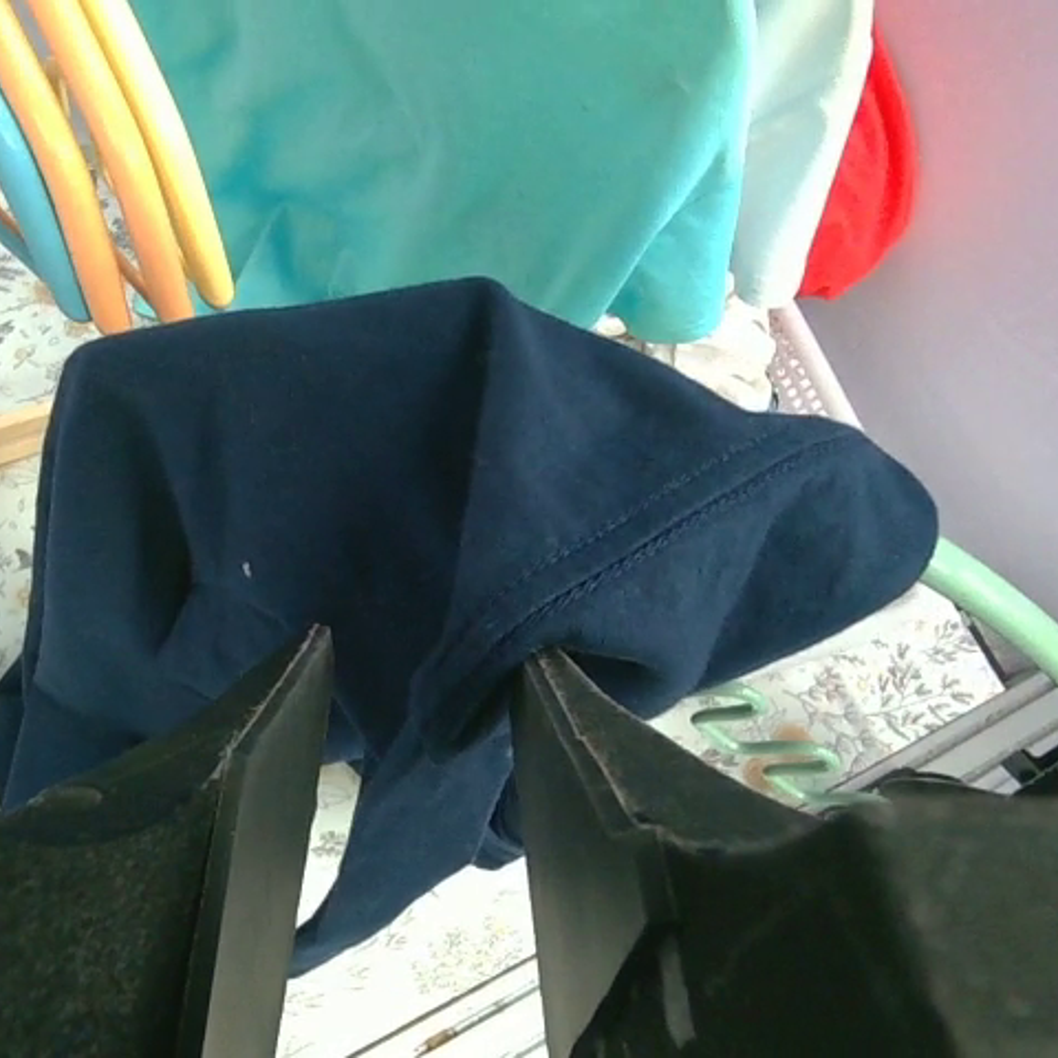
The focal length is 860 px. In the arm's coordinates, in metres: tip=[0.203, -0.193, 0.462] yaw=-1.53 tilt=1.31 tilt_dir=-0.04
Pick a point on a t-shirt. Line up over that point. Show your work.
T-shirt: pixel (380, 463)
Where the gripper would land: (409, 647)
Offset right in the image ~ -0.004 m
Offset up in the image ~ 0.037 m
Image right, in the arm's axes = (cos(yaw), sin(yaw)) = (cos(-1.53), sin(-1.53)) = (0.041, -0.999)
Image up, in the arm's axes = (-sin(yaw), cos(yaw)) = (0.999, 0.041)
Move = offset right * image right + offset up * image up = -0.004 * (0.041, -0.999) + 0.037 * (0.999, 0.041) = (0.037, 0.006) m
New position = tip + move = (0.203, -0.193) + (0.037, 0.006) = (0.240, -0.187) m
Length of the move = sqrt(0.037**2 + 0.006**2) = 0.037 m
Lined up before moving (within 0.02 m)? 0.037 >= 0.02, so no
